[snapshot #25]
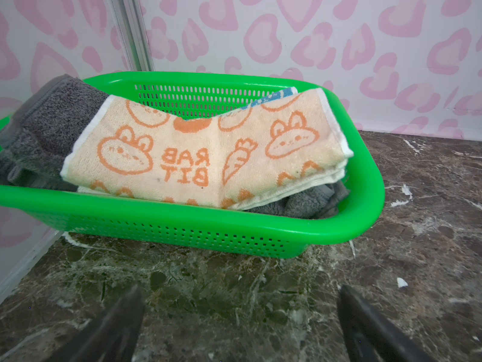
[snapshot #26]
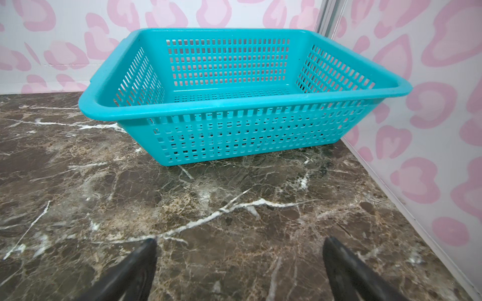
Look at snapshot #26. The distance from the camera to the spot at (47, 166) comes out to 0.224 meters.
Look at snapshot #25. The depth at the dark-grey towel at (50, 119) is 0.189 meters.
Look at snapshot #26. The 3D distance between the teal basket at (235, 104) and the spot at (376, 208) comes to 0.209 meters.
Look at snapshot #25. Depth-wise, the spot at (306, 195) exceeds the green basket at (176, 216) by 0.042 meters.
